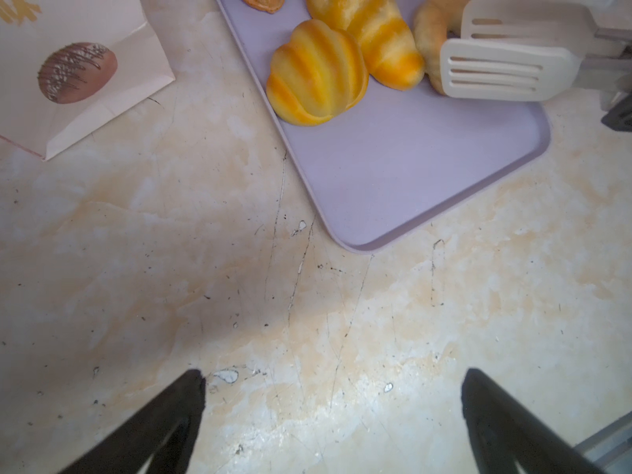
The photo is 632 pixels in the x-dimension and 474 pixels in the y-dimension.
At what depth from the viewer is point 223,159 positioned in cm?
22.3

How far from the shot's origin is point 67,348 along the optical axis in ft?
0.619

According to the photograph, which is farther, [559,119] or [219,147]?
[559,119]

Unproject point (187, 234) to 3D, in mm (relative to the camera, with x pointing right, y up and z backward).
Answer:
(-97, 2, -210)

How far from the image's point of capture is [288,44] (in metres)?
0.204

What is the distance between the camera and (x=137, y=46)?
7.14 inches

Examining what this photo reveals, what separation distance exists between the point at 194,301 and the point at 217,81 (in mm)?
172

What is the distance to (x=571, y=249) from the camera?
0.262 metres

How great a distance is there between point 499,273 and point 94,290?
0.333 metres

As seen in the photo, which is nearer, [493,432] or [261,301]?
[493,432]

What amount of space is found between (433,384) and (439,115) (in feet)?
0.768

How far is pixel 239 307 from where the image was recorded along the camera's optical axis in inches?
8.18

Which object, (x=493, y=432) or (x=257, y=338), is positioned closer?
(x=493, y=432)

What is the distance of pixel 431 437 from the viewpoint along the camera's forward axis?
0.213 m

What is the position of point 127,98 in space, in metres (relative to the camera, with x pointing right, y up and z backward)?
(-0.141, 0.097, -0.209)

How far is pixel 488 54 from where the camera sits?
0.606 ft

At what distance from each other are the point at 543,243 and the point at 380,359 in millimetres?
203

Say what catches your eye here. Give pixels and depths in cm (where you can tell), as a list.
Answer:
- ring-shaped bread (430,44)
- tong blades (510,69): 18.4 cm
- striped roll (317,74): 19.7 cm
